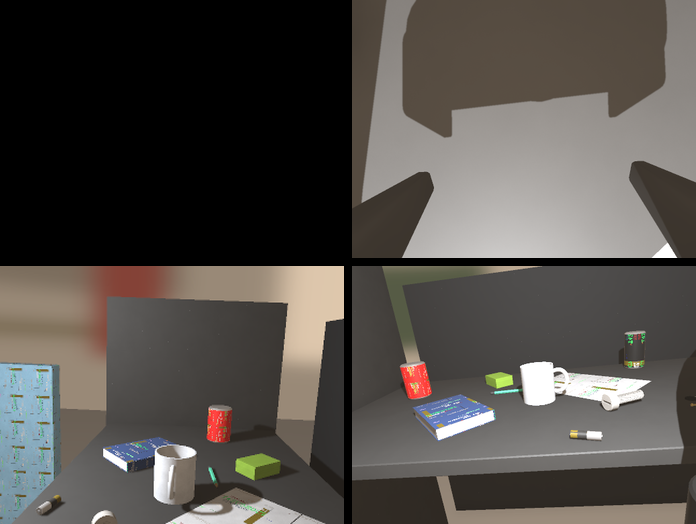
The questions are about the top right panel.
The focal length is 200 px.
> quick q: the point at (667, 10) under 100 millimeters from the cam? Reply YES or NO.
NO
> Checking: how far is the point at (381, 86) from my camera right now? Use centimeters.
Somewhere near 13.2 centimeters.
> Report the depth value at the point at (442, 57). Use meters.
About 0.136 meters from the camera.
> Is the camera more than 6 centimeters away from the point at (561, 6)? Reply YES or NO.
YES
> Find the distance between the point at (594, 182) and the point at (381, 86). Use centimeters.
That's roughly 15.5 centimeters.
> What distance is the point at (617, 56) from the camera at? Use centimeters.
I'd say 14.1 centimeters.
